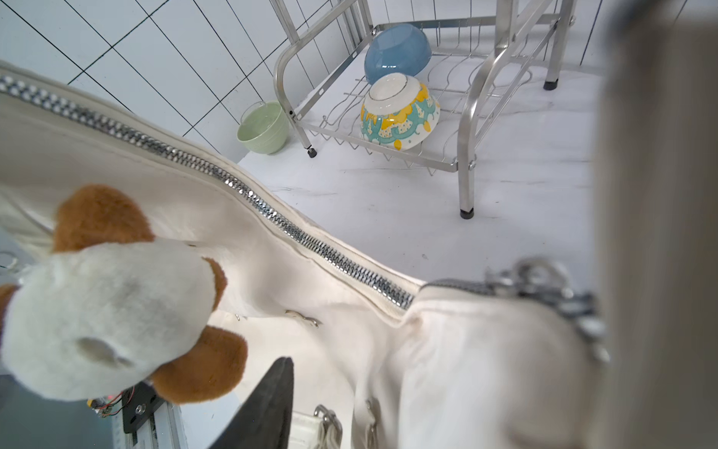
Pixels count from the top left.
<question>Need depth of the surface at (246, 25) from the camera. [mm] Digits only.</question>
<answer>541</answer>
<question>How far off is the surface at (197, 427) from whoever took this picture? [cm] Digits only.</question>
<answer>31.6</answer>
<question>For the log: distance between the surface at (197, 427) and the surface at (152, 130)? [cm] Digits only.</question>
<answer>36.4</answer>
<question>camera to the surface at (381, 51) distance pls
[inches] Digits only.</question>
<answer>16.1</answer>
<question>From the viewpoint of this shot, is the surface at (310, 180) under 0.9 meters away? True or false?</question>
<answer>True.</answer>
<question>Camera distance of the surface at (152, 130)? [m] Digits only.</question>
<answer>0.108</answer>
